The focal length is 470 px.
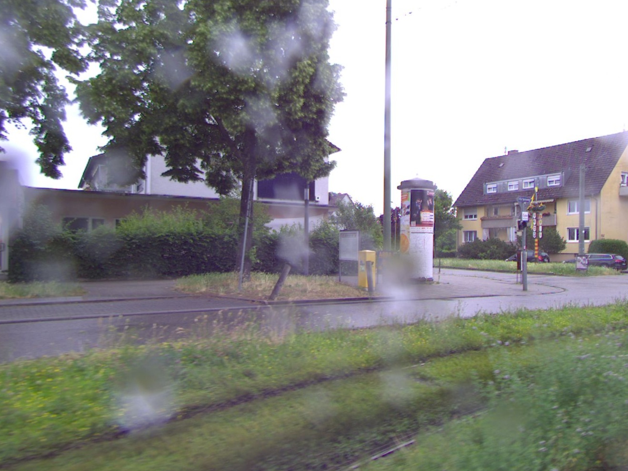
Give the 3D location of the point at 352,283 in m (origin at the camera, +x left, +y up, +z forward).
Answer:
(-1.34, -1.58, 15.88)

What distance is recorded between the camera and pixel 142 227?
60.3 feet

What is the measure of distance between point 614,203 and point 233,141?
43.7m

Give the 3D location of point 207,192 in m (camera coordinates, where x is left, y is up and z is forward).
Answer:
(5.49, 2.16, 24.25)

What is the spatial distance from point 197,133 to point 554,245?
37958mm

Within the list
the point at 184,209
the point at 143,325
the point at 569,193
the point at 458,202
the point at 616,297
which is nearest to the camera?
the point at 616,297

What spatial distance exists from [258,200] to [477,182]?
4427 cm

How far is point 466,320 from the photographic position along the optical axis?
7.86m

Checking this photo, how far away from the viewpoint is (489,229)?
57.6m

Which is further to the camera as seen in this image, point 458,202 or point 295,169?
point 458,202

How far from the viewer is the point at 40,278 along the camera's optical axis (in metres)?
14.4

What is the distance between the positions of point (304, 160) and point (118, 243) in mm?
7972

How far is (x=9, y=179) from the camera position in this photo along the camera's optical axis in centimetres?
1640

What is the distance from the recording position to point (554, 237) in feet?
145

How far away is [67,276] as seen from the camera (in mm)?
16870

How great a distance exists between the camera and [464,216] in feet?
196

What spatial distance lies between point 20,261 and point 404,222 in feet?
46.3

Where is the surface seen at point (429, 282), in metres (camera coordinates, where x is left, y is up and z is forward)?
(-4.42, -1.73, 17.83)

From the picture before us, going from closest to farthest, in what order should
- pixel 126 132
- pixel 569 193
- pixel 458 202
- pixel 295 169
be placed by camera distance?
pixel 126 132 → pixel 295 169 → pixel 569 193 → pixel 458 202

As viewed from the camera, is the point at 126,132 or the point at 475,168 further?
the point at 475,168

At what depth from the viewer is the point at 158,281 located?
52.2 ft

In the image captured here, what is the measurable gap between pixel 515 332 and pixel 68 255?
15.4m
